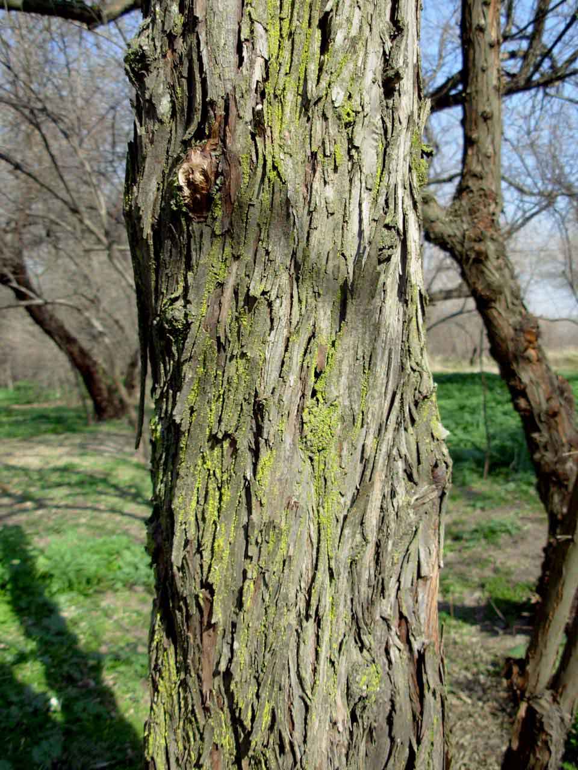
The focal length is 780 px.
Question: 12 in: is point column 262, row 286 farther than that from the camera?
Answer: Yes.

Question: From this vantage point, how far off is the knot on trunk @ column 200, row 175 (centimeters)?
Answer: Approx. 51.5 cm.

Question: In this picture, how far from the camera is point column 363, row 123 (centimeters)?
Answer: Approx. 52.1 cm.

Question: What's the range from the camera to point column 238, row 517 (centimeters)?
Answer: Approx. 53.0 cm.

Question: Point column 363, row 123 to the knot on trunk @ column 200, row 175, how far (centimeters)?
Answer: Approx. 11.5 cm.

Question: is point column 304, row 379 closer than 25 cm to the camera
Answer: No.

